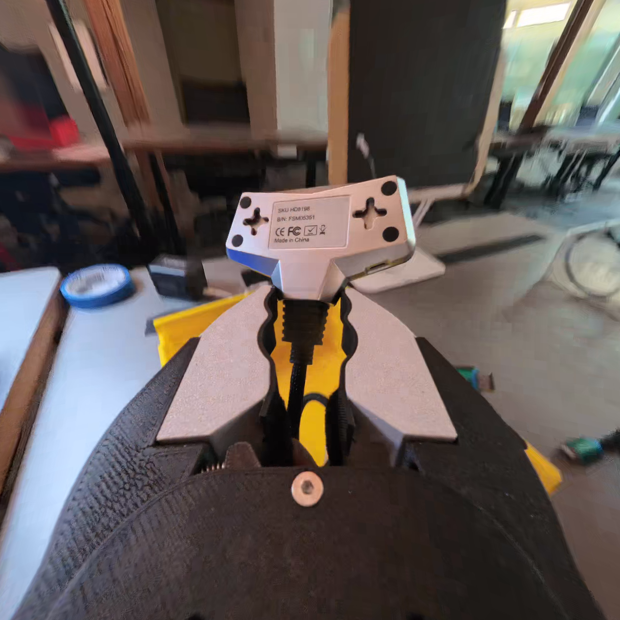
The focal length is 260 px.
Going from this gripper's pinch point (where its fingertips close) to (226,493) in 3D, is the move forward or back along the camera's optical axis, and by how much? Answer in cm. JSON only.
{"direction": "back", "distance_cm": 9.5}

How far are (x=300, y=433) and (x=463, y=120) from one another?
0.544 meters

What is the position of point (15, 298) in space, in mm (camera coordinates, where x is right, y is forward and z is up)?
(-426, 375, 16)

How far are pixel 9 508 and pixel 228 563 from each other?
0.332 m

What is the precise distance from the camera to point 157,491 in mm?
52

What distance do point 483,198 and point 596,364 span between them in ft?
12.118

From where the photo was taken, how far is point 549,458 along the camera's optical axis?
0.280m

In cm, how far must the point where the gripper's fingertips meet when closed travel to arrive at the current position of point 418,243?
60.6

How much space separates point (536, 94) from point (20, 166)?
529.8cm

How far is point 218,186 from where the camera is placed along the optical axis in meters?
1.709

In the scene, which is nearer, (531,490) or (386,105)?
(531,490)

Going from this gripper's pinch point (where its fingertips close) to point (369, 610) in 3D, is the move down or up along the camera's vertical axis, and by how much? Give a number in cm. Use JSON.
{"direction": "down", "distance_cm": 5.2}

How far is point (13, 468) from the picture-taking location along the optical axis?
0.246 m

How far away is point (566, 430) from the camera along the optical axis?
0.304 m

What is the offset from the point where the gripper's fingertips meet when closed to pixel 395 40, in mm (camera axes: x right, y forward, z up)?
(113, 199, 345)

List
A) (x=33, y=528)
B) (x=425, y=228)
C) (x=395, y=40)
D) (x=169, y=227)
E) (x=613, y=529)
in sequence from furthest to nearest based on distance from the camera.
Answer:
(x=169, y=227) > (x=425, y=228) > (x=395, y=40) > (x=613, y=529) > (x=33, y=528)

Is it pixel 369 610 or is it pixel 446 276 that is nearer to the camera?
pixel 369 610

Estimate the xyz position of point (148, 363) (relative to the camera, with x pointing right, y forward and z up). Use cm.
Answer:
(-21.3, 34.3, -7.0)

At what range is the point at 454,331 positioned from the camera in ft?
1.382

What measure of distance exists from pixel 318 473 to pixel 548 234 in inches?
40.04

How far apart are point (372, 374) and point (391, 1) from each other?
0.481 m

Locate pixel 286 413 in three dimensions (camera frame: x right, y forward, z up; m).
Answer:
(-0.010, 0.113, -0.045)

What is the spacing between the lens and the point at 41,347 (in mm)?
333

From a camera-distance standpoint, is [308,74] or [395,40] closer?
[395,40]

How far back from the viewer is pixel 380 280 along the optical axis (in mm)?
515

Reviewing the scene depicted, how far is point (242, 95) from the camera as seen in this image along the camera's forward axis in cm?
187.4

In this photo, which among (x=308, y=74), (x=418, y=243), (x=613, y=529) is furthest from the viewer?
(x=308, y=74)
